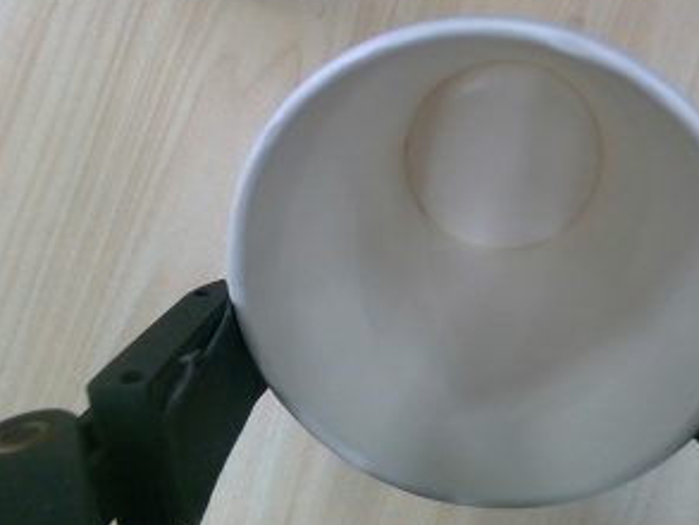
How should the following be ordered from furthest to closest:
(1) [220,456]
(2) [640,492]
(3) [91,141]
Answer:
1. (3) [91,141]
2. (2) [640,492]
3. (1) [220,456]

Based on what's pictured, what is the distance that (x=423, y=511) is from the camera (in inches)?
6.52

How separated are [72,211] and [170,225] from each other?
0.108ft

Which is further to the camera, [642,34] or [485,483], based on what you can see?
[642,34]

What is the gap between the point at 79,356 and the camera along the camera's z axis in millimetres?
180

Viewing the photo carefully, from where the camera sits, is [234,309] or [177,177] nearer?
[234,309]

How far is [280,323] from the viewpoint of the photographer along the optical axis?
8.9 cm

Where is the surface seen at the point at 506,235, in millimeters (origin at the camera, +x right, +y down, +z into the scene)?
(40, -7, 126)

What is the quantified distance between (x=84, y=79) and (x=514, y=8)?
14.5 centimetres

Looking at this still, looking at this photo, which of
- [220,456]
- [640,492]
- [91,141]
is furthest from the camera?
[91,141]

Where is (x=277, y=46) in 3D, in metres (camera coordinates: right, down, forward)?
(-0.023, -0.071, 0.175)

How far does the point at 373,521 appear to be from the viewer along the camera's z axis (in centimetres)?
16.7

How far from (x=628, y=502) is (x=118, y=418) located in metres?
0.16

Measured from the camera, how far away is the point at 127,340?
17.8cm

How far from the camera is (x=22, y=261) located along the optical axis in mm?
182

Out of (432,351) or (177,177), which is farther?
(177,177)

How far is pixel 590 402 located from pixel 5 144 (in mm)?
194

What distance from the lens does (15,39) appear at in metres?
0.18

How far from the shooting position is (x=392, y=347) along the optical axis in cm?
9.8

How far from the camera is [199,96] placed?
6.98 inches

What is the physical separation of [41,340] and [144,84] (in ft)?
0.30

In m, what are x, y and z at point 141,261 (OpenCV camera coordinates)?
(-0.067, 0.000, 0.178)
